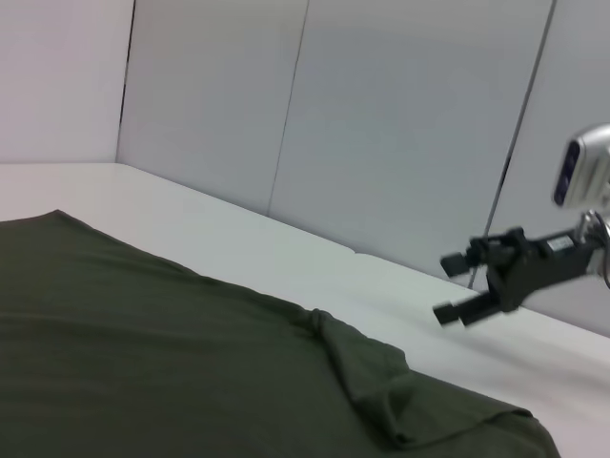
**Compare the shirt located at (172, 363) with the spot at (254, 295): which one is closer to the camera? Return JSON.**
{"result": "shirt located at (172, 363)"}

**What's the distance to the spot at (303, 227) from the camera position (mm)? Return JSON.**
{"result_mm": 1013}

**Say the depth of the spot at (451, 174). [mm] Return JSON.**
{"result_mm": 870}

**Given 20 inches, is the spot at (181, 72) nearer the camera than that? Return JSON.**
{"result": false}

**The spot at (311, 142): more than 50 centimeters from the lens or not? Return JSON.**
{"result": true}

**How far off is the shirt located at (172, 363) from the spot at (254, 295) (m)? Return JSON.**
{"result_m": 0.179}

